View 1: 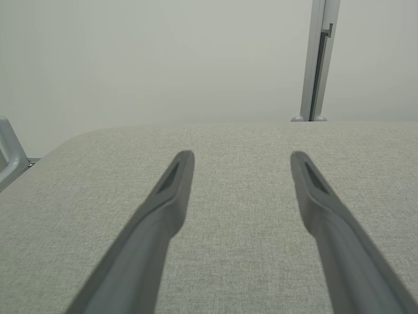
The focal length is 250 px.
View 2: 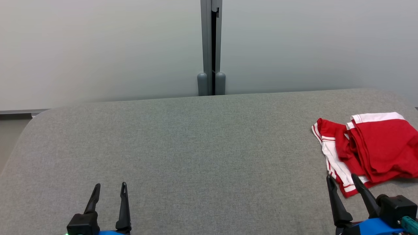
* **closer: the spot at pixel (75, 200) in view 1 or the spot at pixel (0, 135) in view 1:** The spot at pixel (75, 200) in view 1.
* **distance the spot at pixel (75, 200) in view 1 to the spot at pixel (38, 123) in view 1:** 750 millimeters.
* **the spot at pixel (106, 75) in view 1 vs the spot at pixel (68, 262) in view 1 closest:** The spot at pixel (68, 262) in view 1.
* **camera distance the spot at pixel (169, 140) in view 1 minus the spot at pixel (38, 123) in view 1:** -499 millimeters.
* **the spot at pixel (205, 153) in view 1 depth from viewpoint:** 376 millimeters.
